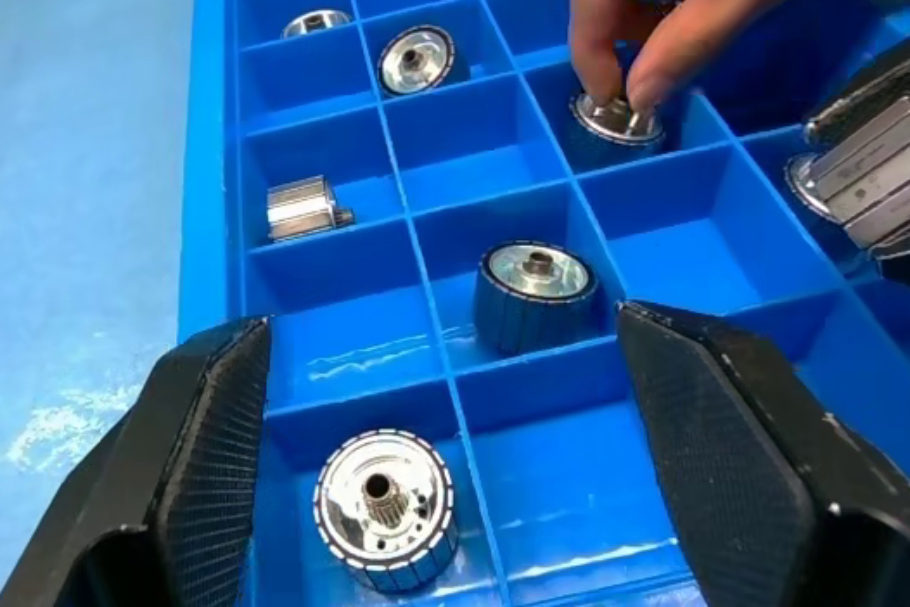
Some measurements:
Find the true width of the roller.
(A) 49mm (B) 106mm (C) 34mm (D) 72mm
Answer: (C)
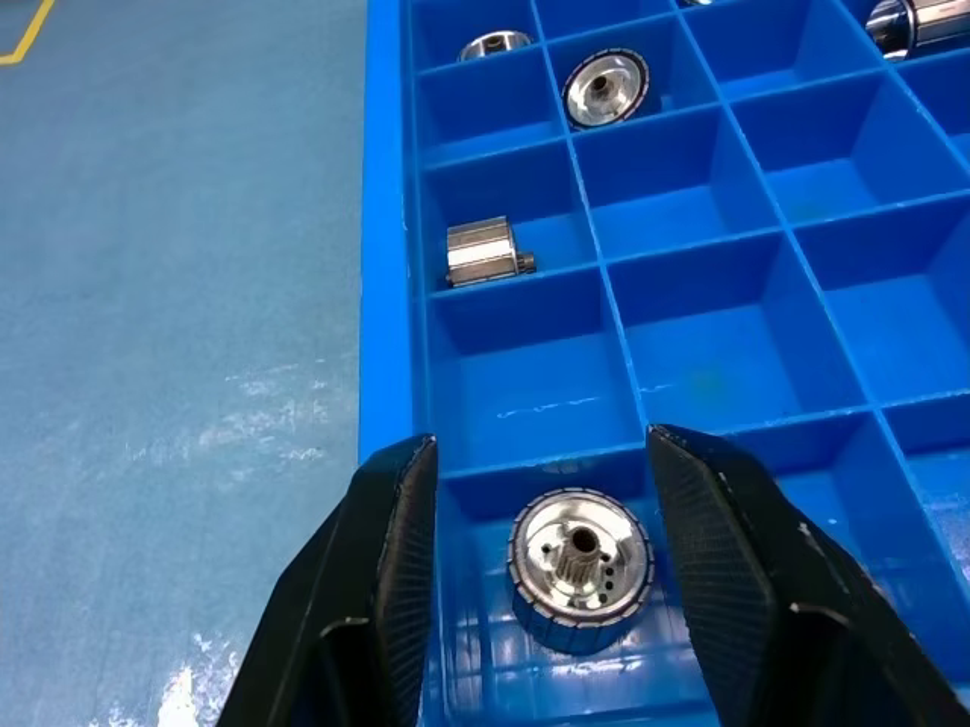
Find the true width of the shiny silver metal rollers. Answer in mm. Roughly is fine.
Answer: 33mm.
